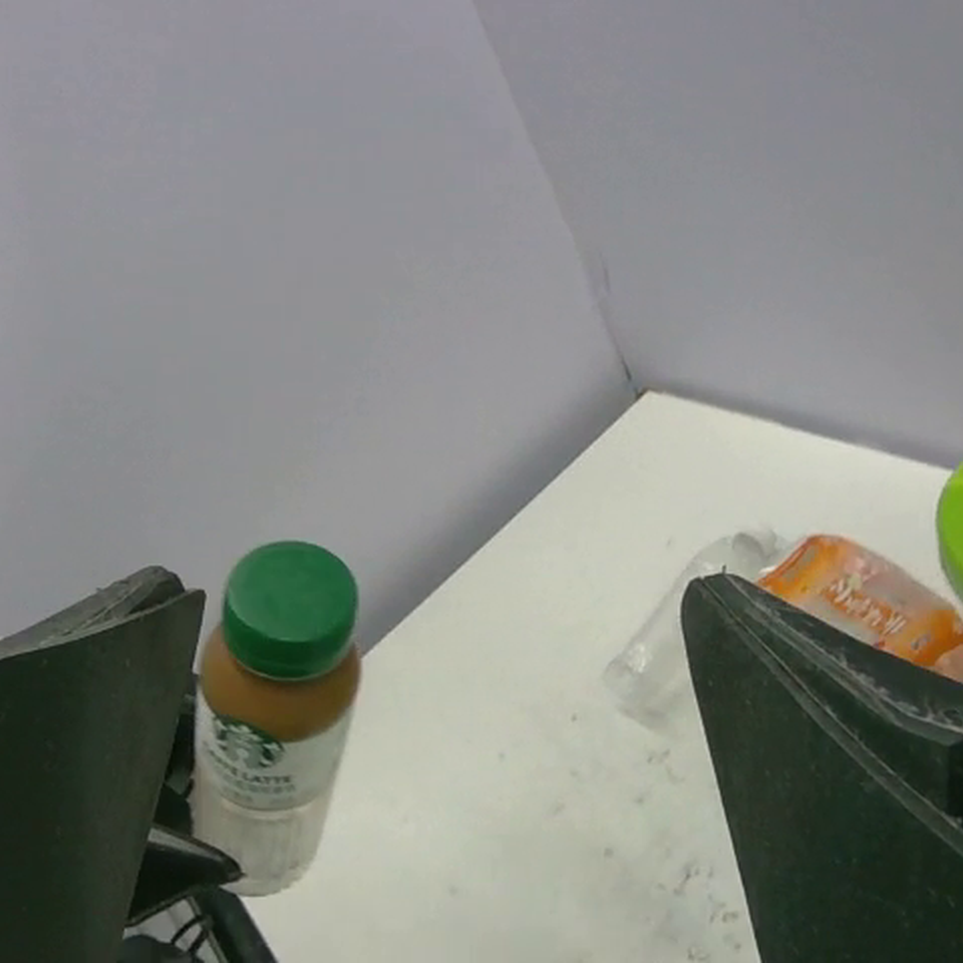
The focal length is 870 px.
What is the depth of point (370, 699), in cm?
87.9
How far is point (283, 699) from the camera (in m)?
0.263
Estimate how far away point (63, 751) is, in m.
0.099
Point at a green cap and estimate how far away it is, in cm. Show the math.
Position in the image: (293, 600)
Edge pixels: (290, 542), (290, 679)
Span in pixels = 679 - 542 = 137 px
True span ≈ 4.1 cm
Distance = focal length * true span / span in pixels = 870 * 4.1 / 137 = 26.0 cm
